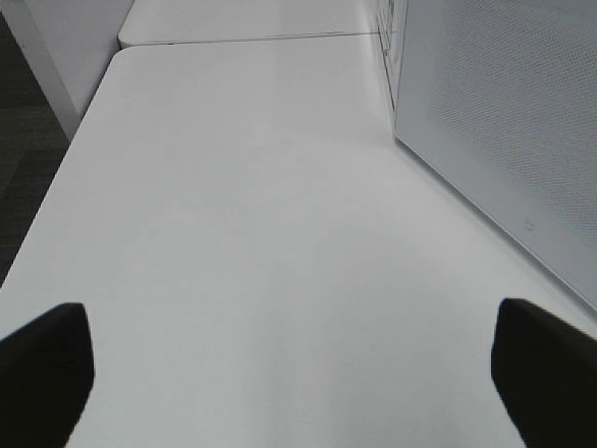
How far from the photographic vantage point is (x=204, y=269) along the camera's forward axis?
43.6 cm

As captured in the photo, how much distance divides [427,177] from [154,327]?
0.283 meters

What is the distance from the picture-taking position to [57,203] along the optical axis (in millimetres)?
502

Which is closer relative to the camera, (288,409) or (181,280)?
(288,409)

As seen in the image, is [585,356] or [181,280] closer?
[585,356]

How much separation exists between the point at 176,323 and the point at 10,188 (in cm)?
144.7

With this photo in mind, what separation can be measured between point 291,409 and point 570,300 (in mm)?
226

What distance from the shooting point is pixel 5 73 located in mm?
2033

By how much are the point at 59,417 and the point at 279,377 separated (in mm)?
274

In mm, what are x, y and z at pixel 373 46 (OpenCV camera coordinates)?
(96, -228, 641)

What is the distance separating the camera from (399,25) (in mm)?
442

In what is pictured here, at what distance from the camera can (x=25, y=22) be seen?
509 millimetres

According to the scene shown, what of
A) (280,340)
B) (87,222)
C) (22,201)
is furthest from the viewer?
(22,201)

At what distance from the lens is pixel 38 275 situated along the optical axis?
1.457 ft

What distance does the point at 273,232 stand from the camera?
0.456m

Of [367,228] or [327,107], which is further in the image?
[327,107]

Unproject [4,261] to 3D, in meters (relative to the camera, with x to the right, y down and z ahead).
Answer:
(-0.813, 0.102, 1.401)

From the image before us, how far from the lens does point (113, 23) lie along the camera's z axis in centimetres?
69.2

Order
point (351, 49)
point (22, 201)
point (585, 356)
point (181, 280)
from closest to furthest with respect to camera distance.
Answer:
point (585, 356), point (181, 280), point (351, 49), point (22, 201)

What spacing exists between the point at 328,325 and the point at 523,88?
8.68 inches

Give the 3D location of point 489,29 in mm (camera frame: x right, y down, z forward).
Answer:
(133, -136, 350)

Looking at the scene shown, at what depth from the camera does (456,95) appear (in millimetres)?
408

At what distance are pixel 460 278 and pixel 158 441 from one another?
0.256 meters
